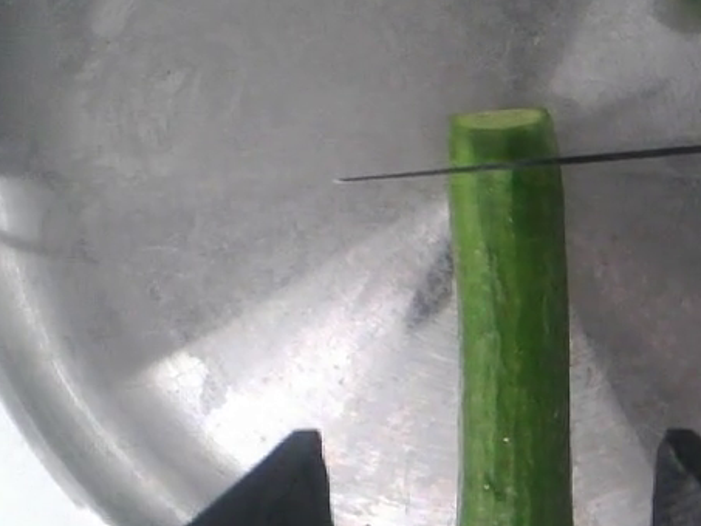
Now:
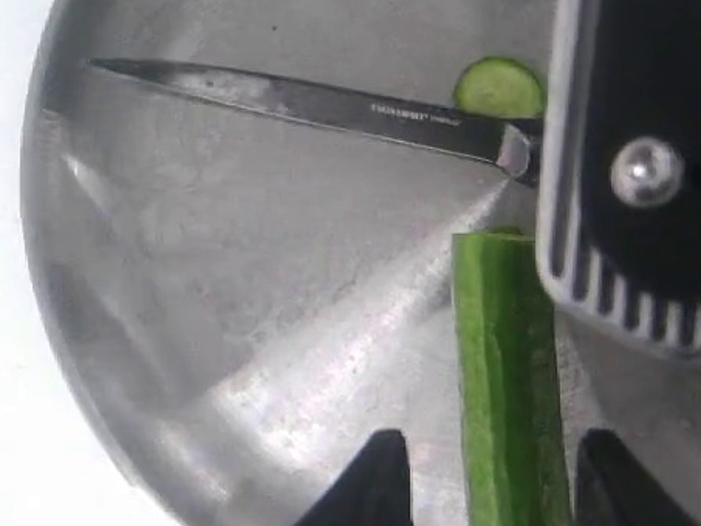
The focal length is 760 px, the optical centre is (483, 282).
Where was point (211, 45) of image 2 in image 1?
[145, 9]
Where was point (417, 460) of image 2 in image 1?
[414, 473]
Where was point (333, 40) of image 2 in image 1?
out of view
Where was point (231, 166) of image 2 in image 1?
[181, 153]
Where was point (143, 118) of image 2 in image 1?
[72, 100]
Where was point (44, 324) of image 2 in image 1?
out of view
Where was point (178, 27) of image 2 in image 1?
out of view
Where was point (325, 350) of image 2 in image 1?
[306, 360]
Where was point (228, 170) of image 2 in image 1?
[178, 159]
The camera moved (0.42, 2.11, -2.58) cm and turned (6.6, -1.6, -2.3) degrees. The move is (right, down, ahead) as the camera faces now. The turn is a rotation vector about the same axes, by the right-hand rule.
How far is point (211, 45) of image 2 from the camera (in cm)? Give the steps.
In image 1: (145, 9)
Lens distortion: small
Without the rotation = (145, 9) rotated by (-6.6, 1.6, 2.3) degrees = (190, 95)
Disparity in y = 95 - 45 = 50 px
Pixels from centre = 95 - 282 = -187 px
Depth = (focal length * move down - pixels from centre * move ahead) / disparity = (760 * 2.11 - (-187) * (-2.58)) / 50 = (1603.6 - 482.46) / 50 = 1121.14 / 50 = 22.4 cm
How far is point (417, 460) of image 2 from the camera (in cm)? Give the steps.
In image 1: (414, 473)
Lens distortion: small
Without the rotation = (414, 473) rotated by (-6.6, 1.6, 2.3) degrees = (424, 566)
Disparity in y = 566 - 460 = 106 px
Pixels from centre = 566 - 282 = 284 px
Depth = (focal length * move down - pixels from centre * move ahead) / disparity = (760 * 2.11 - 284 * (-2.58)) / 106 = (1603.6 - (-732.72)) / 106 = 2336.32 / 106 = 22.0 cm
